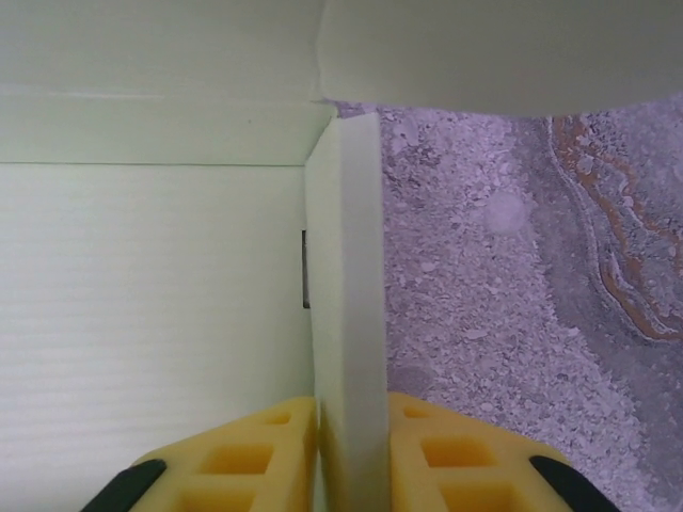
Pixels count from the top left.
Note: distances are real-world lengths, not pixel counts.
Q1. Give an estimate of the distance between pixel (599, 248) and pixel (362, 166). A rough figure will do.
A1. 8 cm

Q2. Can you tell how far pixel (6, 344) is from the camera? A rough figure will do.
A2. 10 cm

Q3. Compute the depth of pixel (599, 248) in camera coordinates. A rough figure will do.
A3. 12 cm

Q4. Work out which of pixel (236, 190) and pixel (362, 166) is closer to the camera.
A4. Pixel (362, 166)

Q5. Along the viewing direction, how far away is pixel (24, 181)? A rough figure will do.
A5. 10 cm

